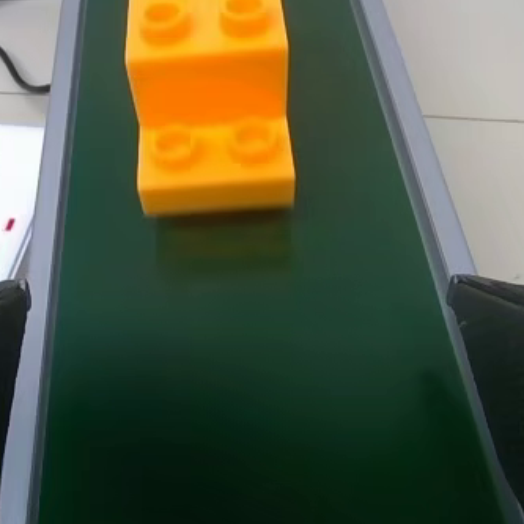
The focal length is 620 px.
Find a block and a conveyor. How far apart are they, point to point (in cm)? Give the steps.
Block: at (213, 77), depth ~ 12.7 cm
Conveyor: at (285, 364), depth ~ 11.5 cm
Offset in the image plane ~ 5.8 cm
Depth offset = 12.7 - 11.5 = 1.2 cm
Distance = sqrt(offset in the image plane**2 + depth offset**2) = sqrt(5.8**2 + 1.2**2) = 5.9 cm
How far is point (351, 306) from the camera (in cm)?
12.2
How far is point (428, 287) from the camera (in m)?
0.122
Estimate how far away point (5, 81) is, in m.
0.287
